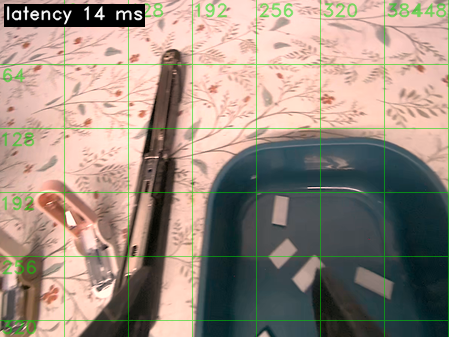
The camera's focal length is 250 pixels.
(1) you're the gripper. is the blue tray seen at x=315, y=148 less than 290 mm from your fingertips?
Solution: yes
